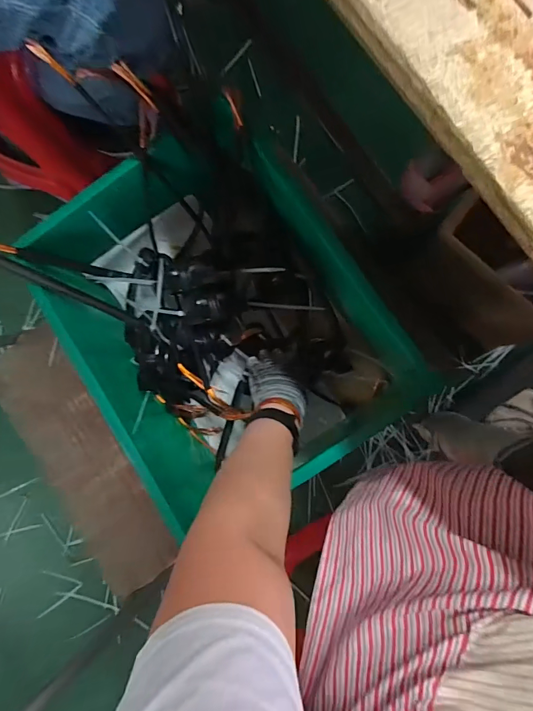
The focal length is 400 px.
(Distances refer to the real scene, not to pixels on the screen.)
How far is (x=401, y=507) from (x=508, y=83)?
0.372 metres

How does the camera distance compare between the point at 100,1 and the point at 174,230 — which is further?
the point at 174,230

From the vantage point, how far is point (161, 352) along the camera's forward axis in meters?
0.674

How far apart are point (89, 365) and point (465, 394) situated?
0.908 meters

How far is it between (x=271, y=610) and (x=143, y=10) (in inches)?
24.99

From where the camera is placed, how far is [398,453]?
86.4cm

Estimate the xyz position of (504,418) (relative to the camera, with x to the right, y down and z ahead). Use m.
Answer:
(0.495, 0.130, 0.834)

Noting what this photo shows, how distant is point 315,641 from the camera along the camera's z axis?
1.258ft

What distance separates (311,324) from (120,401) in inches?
13.40

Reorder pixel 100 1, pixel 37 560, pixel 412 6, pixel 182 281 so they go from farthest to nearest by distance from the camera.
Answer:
pixel 37 560, pixel 182 281, pixel 100 1, pixel 412 6

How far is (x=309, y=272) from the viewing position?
2.270ft

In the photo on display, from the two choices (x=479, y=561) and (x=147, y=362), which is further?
(x=147, y=362)

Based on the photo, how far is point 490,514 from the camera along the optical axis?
0.372 m

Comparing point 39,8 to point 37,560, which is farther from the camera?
point 37,560

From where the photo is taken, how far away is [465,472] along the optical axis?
411 mm

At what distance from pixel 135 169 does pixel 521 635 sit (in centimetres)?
71.7

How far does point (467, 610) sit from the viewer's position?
32.8 cm

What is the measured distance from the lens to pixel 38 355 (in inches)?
33.01

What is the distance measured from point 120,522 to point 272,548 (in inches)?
26.94

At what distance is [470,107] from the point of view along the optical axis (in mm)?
185

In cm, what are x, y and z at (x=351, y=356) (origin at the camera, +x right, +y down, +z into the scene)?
(14.7, 0.2, 69.9)

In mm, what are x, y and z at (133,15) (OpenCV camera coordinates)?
(-155, -394, 467)

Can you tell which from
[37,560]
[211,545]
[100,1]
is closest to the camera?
[211,545]
